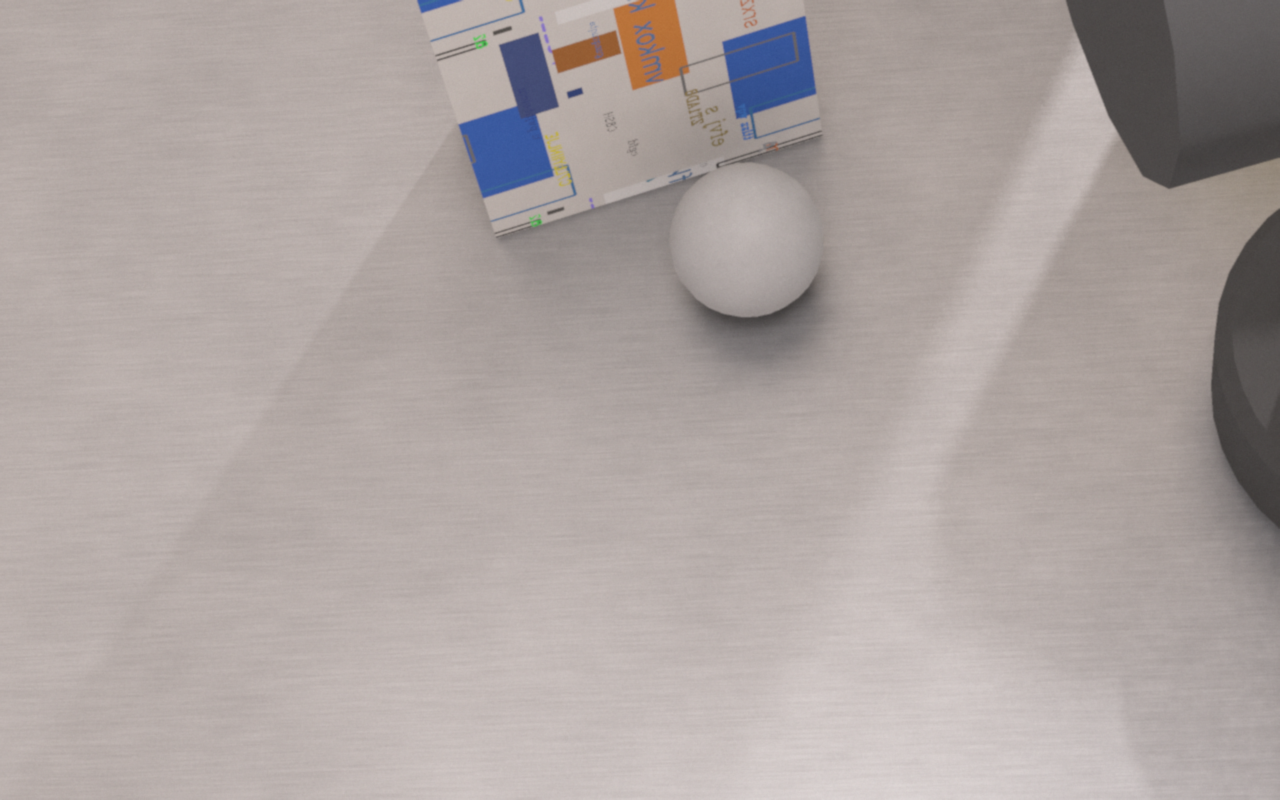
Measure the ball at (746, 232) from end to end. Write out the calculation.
Real size ≈ 3.9 cm
Edges: (746, 163), (746, 316)
Size in pixels = 316 − 163 = 153 px
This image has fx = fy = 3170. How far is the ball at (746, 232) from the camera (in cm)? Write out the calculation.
Distance from the camera = focal length × real size ÷ size in pixels = 3170 × 3.9 ÷ 153 = 80.8 cm
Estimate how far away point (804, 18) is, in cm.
80.1
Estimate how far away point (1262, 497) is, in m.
0.776
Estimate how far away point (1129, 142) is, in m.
0.466
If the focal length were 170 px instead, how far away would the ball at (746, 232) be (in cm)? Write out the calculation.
Distance from the camera = focal length × real size ÷ size in pixels = 170 × 3.9 ÷ 153 = 4.3 cm
